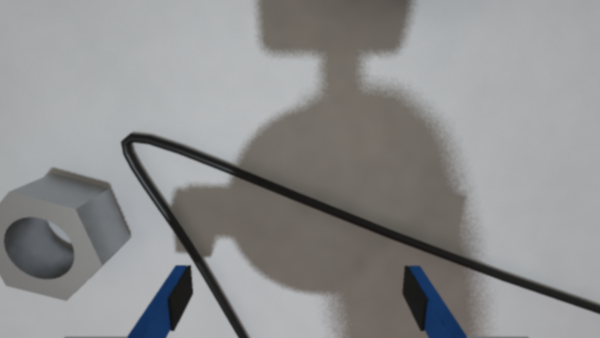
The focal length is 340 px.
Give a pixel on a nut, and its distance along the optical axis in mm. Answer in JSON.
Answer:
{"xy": [39, 249], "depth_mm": 133}

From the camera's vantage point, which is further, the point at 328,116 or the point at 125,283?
the point at 125,283

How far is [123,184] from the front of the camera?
0.134 metres

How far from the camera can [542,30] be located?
0.373 ft

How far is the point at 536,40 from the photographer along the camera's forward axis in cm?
11.5

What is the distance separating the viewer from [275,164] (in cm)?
13.0

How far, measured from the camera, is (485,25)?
11.4 cm

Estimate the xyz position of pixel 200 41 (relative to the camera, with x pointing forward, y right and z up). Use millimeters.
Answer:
(118, -34, 44)

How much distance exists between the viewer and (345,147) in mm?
127

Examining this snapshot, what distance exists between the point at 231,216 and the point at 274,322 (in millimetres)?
54

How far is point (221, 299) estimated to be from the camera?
145mm

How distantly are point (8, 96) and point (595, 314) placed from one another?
0.250 meters

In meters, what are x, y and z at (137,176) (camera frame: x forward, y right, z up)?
(0.129, -0.061, -0.003)

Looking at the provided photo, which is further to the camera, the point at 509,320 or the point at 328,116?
the point at 509,320

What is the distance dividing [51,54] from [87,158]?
0.038 m

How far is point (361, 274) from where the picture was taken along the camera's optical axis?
14.3 cm

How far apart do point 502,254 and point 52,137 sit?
0.597 feet
